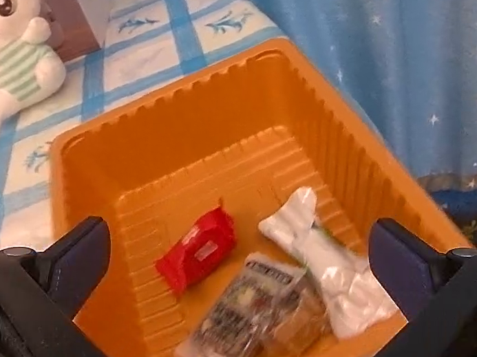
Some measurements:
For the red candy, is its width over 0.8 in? yes
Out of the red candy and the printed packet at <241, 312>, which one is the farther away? the red candy
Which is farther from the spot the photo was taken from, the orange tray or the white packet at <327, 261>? the orange tray
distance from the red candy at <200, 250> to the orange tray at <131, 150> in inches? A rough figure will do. 5 in
